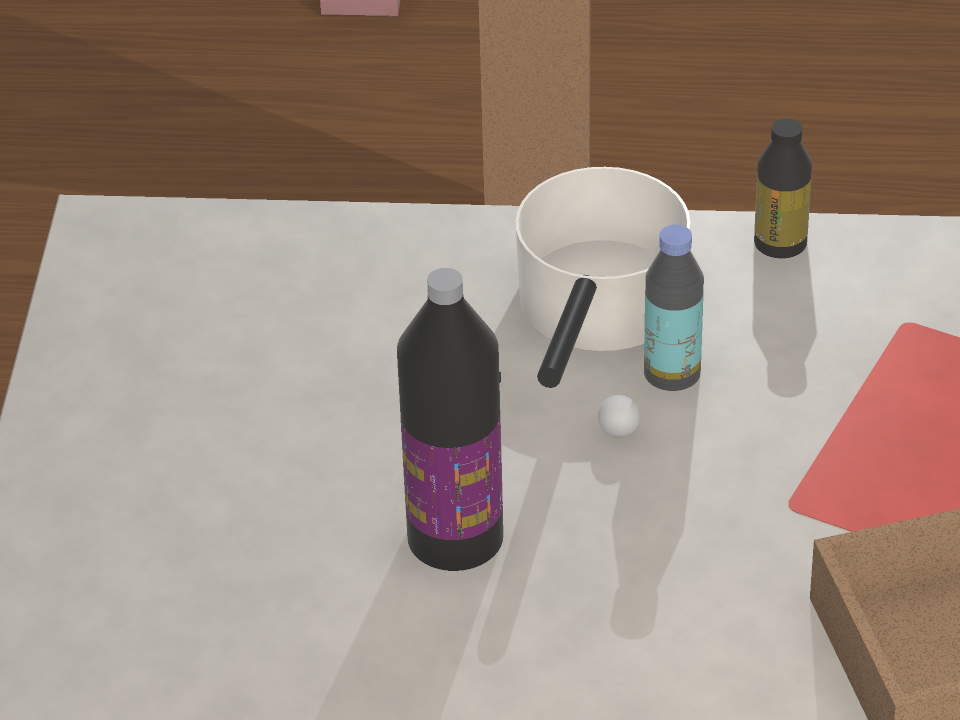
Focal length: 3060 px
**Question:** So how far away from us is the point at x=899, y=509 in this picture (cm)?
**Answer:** 281 centimetres

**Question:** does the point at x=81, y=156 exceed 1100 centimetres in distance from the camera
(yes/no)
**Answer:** no

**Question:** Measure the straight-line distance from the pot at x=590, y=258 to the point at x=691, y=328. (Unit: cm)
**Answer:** 22 centimetres

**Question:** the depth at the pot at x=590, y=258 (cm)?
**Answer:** 307 centimetres

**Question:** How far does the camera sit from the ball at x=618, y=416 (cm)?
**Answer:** 286 centimetres

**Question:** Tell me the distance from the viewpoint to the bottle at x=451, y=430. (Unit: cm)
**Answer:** 265 centimetres

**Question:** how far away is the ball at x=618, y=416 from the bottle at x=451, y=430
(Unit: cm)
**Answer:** 26 centimetres

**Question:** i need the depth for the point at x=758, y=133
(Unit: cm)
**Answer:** 445 centimetres

